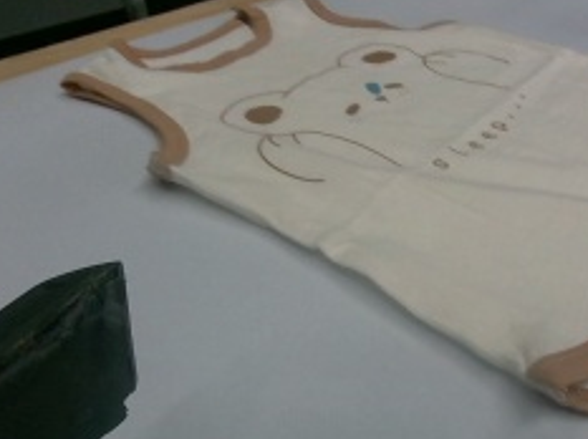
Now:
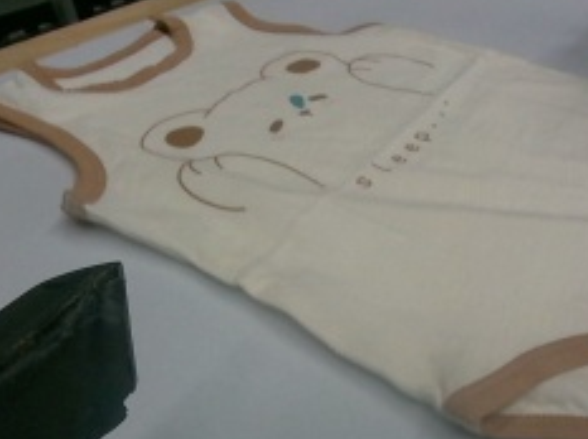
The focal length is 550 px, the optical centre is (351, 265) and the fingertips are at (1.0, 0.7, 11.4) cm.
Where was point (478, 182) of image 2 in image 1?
[557, 171]
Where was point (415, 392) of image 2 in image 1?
[496, 359]
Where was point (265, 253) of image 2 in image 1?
[344, 222]
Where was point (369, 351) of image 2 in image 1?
[449, 318]
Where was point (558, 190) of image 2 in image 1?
out of view
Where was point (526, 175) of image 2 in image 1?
out of view
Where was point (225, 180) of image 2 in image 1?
[304, 154]
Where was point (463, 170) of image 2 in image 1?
[541, 158]
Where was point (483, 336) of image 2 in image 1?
[565, 312]
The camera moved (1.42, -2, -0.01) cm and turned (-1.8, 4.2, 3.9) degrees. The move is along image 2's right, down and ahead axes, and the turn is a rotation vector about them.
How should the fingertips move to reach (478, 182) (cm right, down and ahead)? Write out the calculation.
Match in image 1: (557, 171)
Lens distortion: small
With the camera's turn undone = (557, 171) rotated by (1.8, -4.2, -3.9) degrees = (506, 143)
Shift in y = 143 − 182 = -39 px
Pixels from centre = 143 − 265 = -122 px
Depth = (focal length × move down − pixels from centre × move ahead) ÷ shift = (550 × (-2) − (-122) × (-0.01)) ÷ (-39) = (-1100 − 1.22) ÷ (-39) = -1101.22 ÷ (-39) = 28.2 cm
Right of the camera = (x − centre x) × depth ÷ focal length = (478 − 351) × 28.2 ÷ 550 = 6.5 cm
Down from the camera = (y − centre y) × depth ÷ focal length = (182 − 265) × 28.2 ÷ 550 = -4.3 cm
From the fingertips = (right, down, depth) − fingertips = (6.5, -4.3, 28.2) − (1.0, 0.7, 11.4) = (5.5, -5.0, 16.8) cm
Would the fingertips close on that exact spot? no
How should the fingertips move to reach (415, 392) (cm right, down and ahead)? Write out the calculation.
Match in image 1: (496, 359)
Lens distortion: small
With the camera's turn undone = (496, 359) rotated by (1.8, -4.2, -3.9) degrees = (458, 331)
Shift in y = 331 − 392 = -61 px
Pixels from centre = 331 − 265 = 66 px
Depth = (focal length × move down − pixels from centre × move ahead) ÷ shift = (550 × (-2) − 66 × (-0.01)) ÷ (-61) = (-1100 − (-0.66)) ÷ (-61) = -1099.34 ÷ (-61) = 18.0 cm
Right of the camera = (x − centre x) × depth ÷ focal length = (415 − 351) × 18.0 ÷ 550 = 2.1 cm
Down from the camera = (y − centre y) × depth ÷ focal length = (392 − 265) × 18.0 ÷ 550 = 4.2 cm
From the fingertips = (right, down, depth) − fingertips = (2.1, 4.2, 18.0) − (1.0, 0.7, 11.4) = (1.1, 3.5, 6.6) cm
Would the fingertips close on that exact spot? no
